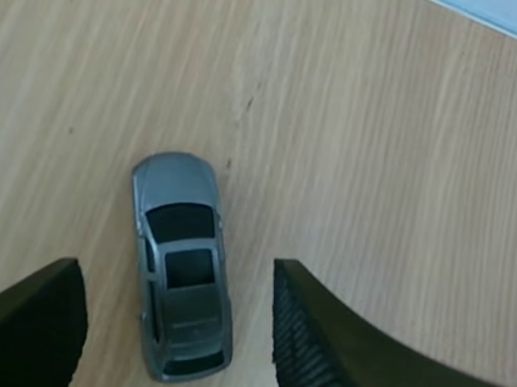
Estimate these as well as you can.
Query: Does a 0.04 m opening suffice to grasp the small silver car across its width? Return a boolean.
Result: true
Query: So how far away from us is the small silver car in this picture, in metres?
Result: approximately 0.132 m
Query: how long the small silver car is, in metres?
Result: approximately 0.067 m
